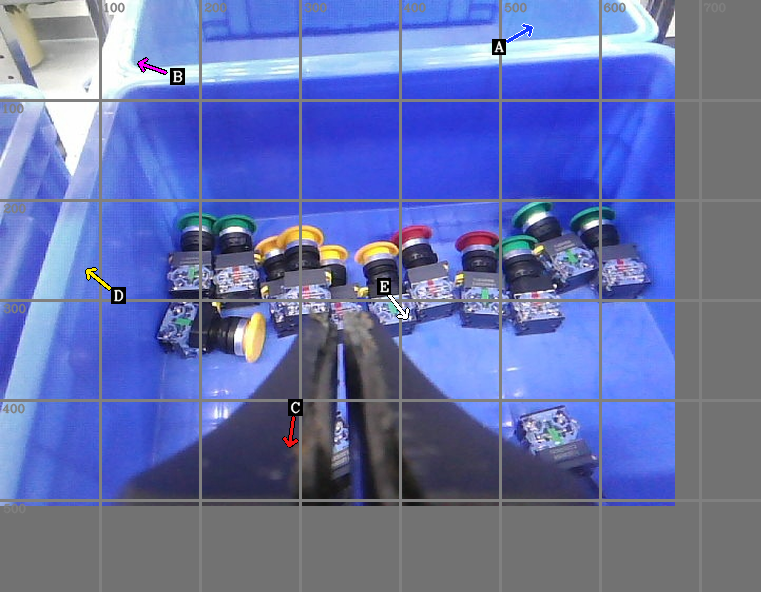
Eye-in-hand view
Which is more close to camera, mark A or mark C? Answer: Mark C
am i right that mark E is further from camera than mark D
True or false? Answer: True
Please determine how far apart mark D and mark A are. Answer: 0.538 m
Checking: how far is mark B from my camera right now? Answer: 0.424 m
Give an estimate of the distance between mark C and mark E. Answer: 0.356 m
